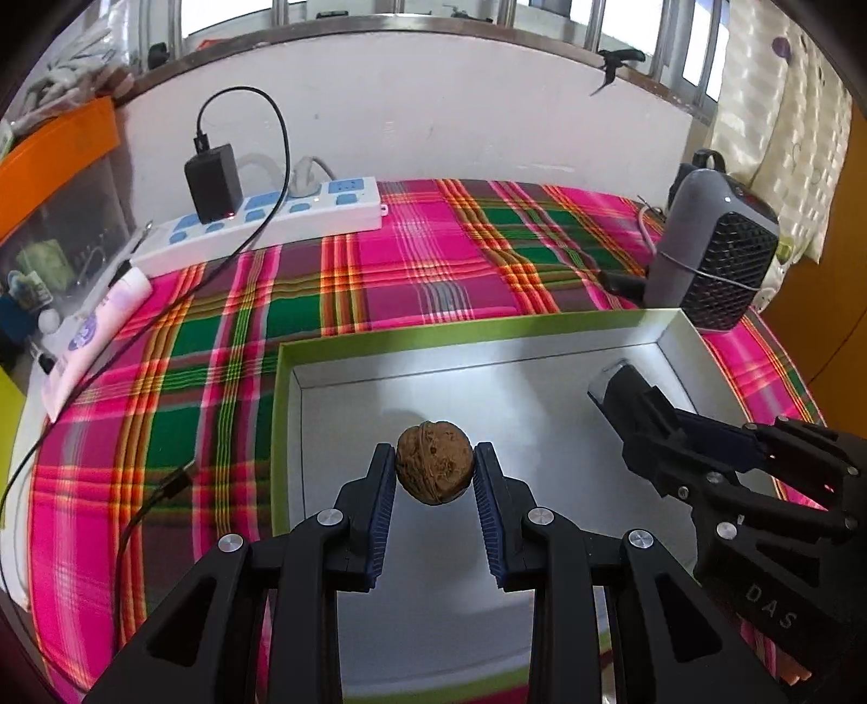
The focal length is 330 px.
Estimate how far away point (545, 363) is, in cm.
18.2
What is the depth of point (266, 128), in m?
0.291
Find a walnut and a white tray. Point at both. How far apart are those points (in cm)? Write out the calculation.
Walnut: pixel (434, 453), depth: about 10.7 cm
White tray: pixel (434, 624), depth: about 10.2 cm
Offset across the image: about 7.2 cm
Depth offset = 10.7 - 10.2 = 0.5 cm
Distance = sqrt(offset across the image^2 + depth offset^2) = sqrt(7.2^2 + 0.5^2) = 7.2 cm
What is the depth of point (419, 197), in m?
0.316
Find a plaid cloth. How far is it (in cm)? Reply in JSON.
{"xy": [459, 250], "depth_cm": 25.6}
